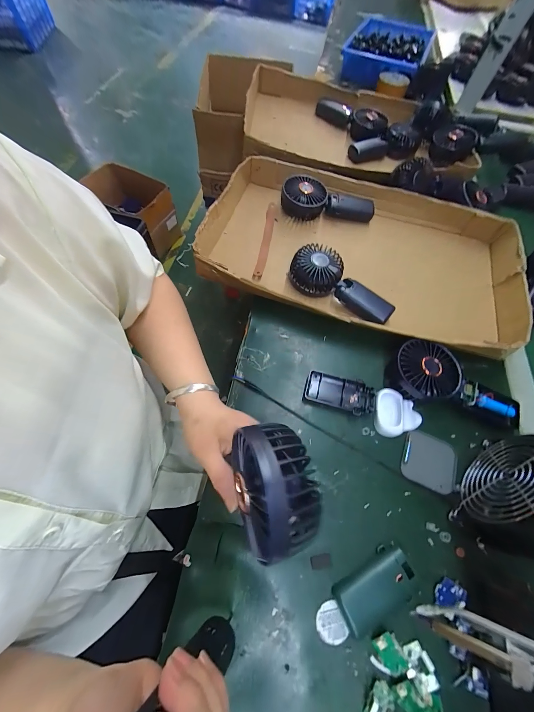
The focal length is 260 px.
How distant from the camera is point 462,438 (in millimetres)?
354

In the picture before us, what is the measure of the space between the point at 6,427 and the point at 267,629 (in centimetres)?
30.0

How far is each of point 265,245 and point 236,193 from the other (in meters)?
0.149

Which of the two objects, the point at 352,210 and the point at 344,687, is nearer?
the point at 344,687

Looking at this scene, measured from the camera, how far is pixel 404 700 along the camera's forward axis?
23.8cm

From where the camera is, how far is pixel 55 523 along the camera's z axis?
193mm

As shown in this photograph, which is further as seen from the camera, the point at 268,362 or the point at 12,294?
the point at 268,362

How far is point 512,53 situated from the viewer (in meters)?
0.819

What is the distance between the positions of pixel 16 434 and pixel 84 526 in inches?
3.77

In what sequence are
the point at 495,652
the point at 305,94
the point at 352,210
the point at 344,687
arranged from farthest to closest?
the point at 305,94 → the point at 352,210 → the point at 344,687 → the point at 495,652

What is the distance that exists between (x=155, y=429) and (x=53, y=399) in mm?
144

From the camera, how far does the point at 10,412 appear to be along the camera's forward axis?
171mm

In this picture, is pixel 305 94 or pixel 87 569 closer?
pixel 87 569

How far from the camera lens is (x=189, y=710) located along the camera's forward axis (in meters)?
0.137

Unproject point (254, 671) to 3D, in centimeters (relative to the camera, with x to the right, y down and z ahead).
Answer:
(-1.2, 30.0, 24.8)

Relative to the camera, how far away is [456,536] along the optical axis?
0.991 feet

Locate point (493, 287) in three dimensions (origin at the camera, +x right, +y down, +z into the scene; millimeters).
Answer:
(399, -121, 458)

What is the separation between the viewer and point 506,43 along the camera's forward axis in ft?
1.943

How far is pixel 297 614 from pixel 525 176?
953mm

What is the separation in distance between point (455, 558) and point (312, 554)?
16.3 centimetres

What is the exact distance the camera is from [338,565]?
284 mm

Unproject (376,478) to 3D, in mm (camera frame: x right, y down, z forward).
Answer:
(140, 156, 331)

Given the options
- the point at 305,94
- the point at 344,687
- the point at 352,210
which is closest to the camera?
the point at 344,687
